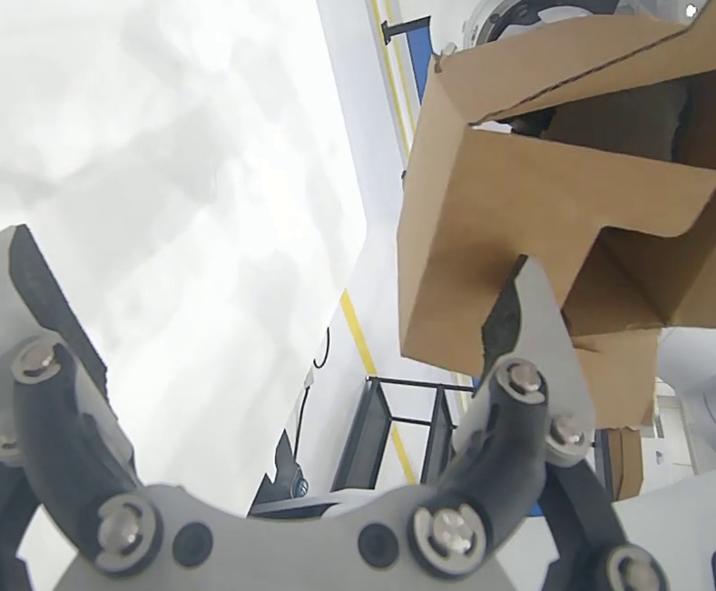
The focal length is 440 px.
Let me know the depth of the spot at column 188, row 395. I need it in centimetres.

36.2 cm.

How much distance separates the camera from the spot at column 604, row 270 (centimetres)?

15.5 cm.

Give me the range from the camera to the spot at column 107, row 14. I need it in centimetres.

25.3 cm.

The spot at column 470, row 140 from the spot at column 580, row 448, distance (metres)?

0.069 m.

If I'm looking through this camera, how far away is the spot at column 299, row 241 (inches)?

21.5 in.

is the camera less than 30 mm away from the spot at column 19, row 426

No.

